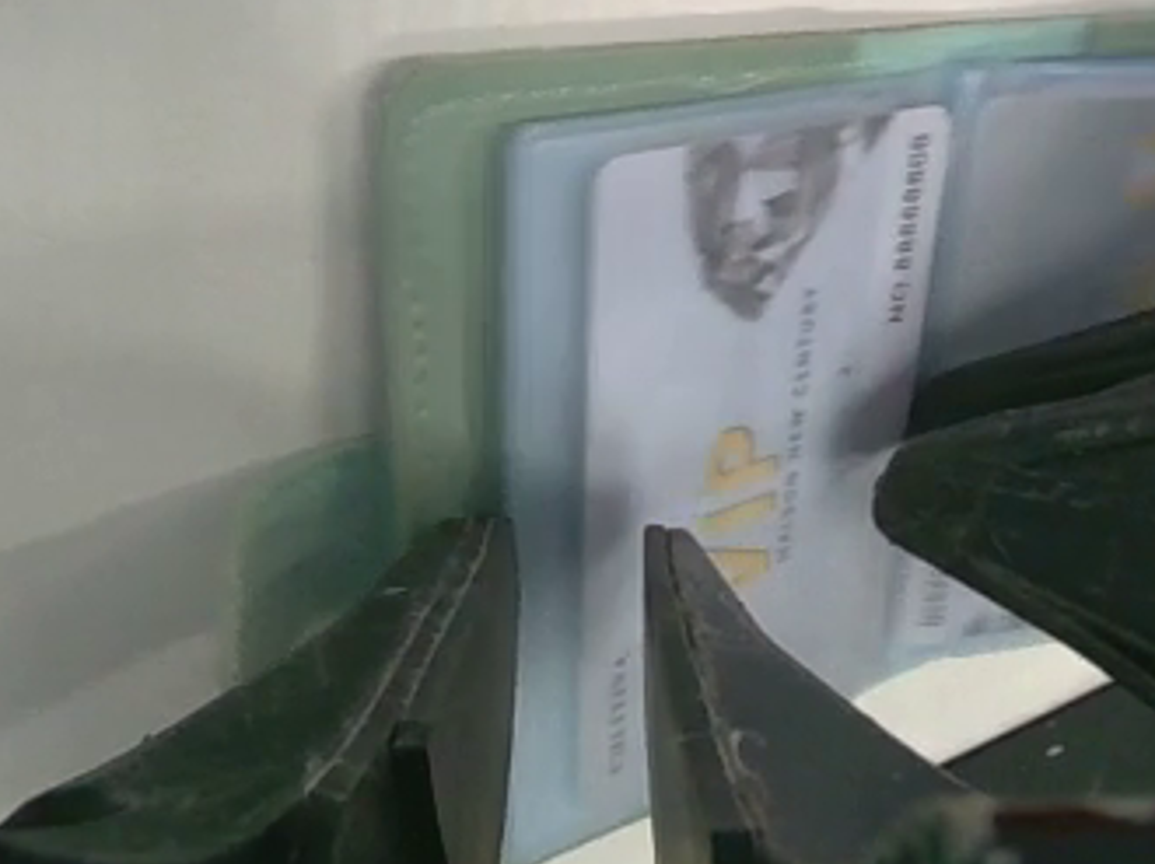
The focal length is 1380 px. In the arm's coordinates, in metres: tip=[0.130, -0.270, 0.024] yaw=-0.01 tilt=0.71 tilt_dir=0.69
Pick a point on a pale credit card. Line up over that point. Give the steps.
Pale credit card: pixel (757, 257)
Spot straight below the gripper: (529, 503)
Error right in the picture ≈ 0.031 m
Error up in the picture ≈ 0.024 m
Picture right, in the arm's axes = (cos(yaw), sin(yaw)) = (cos(-0.01), sin(-0.01)) = (1.000, -0.010)
Picture up, in the arm's axes = (-sin(yaw), cos(yaw)) = (0.010, 1.000)
Move = error right × picture right + error up × picture up = 0.031 × (1.000, -0.010) + 0.024 × (0.010, 1.000) = (0.031, 0.024) m
Target = tip + move = (0.130, -0.270) + (0.031, 0.024) = (0.161, -0.246) m
Length of the move = √(0.031² + 0.024²) = 0.039 m
Already lined up (within 0.02 m)? 0.039 ≥ 0.02, so no
